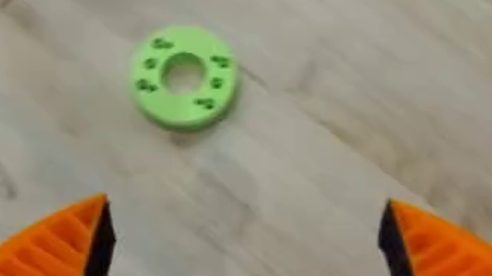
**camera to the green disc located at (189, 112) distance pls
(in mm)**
I'd estimate 447 mm.

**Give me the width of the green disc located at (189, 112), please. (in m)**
I'd estimate 0.087 m.

